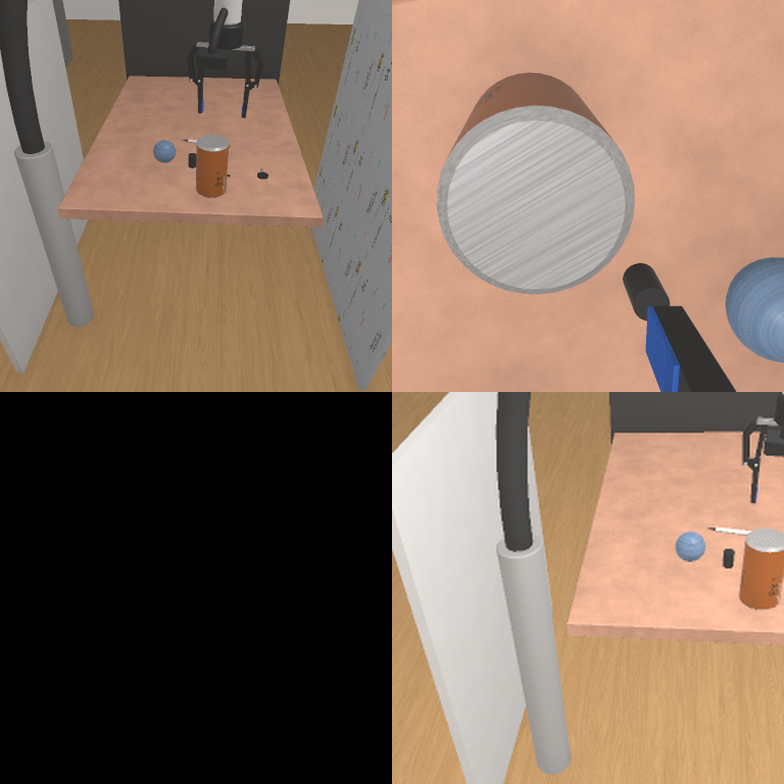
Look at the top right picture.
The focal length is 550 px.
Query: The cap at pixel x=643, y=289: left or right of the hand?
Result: For the cap at pixel x=643, y=289, it's right.
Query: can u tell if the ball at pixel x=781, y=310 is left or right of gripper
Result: right
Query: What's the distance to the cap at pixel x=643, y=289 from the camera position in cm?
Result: It's 28.8 cm away.
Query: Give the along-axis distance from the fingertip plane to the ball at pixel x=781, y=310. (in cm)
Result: The ball at pixel x=781, y=310: 12.8 cm.
